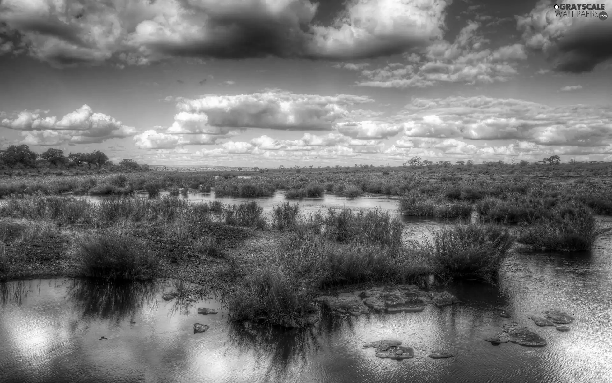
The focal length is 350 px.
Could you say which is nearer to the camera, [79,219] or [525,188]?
[79,219]

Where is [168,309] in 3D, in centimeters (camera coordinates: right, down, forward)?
(-244, 208, 622)

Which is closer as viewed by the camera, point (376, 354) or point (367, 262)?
point (376, 354)

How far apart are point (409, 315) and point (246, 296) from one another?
278 centimetres

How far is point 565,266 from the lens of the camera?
8703 millimetres

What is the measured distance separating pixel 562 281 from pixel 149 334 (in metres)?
8.24

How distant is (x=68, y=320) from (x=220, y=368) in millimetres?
3098

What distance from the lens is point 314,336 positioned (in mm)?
5270

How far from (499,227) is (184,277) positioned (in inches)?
317

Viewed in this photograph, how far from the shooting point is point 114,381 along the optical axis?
4.22m

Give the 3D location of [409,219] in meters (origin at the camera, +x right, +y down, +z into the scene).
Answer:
(4.57, 1.24, 15.55)

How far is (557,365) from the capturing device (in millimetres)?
4523

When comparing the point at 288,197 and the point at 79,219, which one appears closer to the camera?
the point at 79,219

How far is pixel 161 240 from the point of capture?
978cm

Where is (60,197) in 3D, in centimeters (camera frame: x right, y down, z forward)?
(-1191, 30, 1698)

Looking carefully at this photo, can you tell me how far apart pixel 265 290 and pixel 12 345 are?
11.9ft

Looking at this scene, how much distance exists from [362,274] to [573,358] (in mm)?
3631

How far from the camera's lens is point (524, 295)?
6852 millimetres

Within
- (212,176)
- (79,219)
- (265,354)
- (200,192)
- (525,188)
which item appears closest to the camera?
(265,354)

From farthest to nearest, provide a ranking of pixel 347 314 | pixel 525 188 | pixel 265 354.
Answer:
pixel 525 188 > pixel 347 314 > pixel 265 354

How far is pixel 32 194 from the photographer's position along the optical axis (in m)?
22.0

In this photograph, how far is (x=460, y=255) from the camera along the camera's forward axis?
766 cm

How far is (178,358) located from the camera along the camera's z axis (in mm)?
4719
